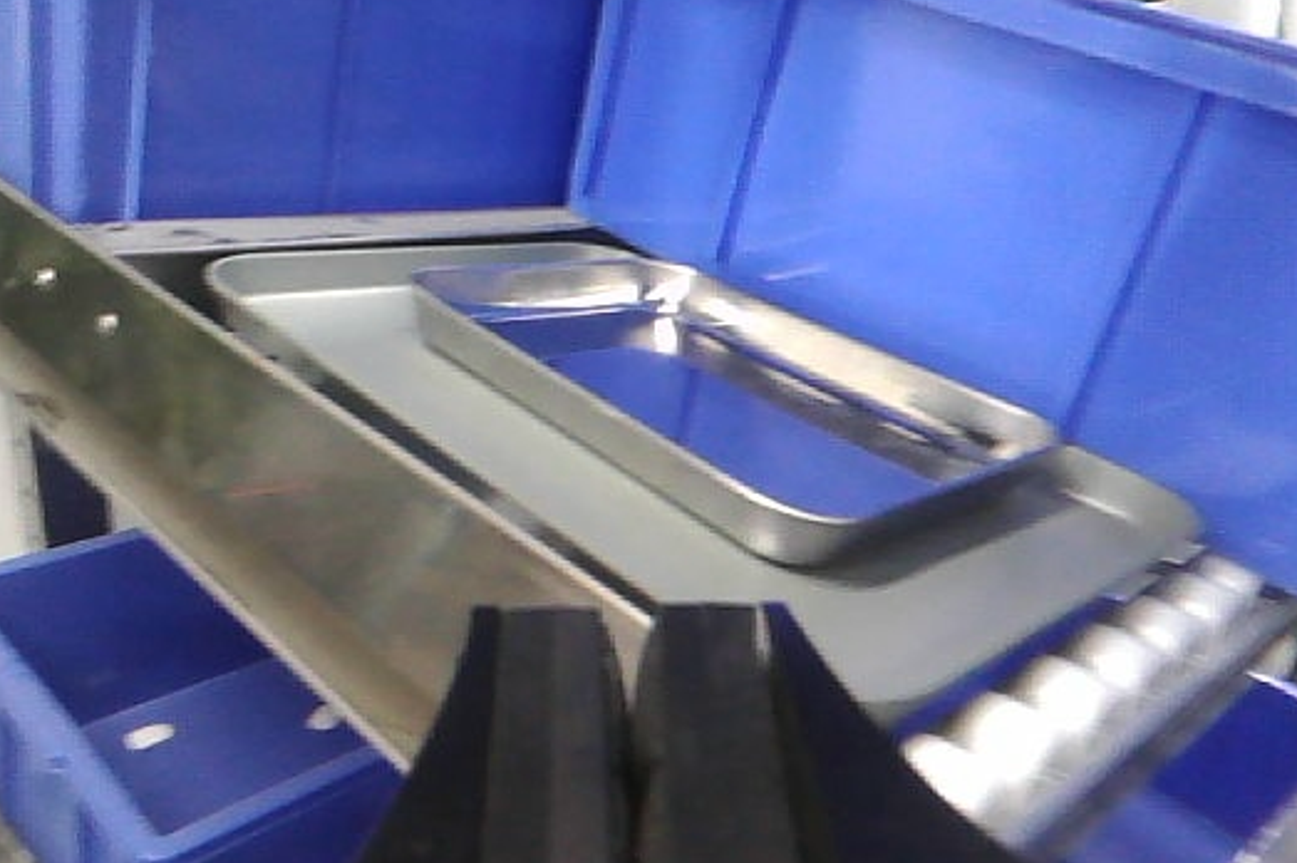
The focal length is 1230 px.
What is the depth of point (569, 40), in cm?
69.6
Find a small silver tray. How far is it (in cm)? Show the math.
Pixel: (794, 435)
Edges: (416, 281), (952, 508)
Size in pixels = sqrt((952 - 416)^2 + (508 - 281)^2) = 582 px
Actual size: about 23.9 cm
Distance from the camera = focal length * actual size / size in pixels = 1230 * 23.9 / 582 = 50.5 cm
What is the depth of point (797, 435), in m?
0.52
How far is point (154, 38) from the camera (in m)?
0.54
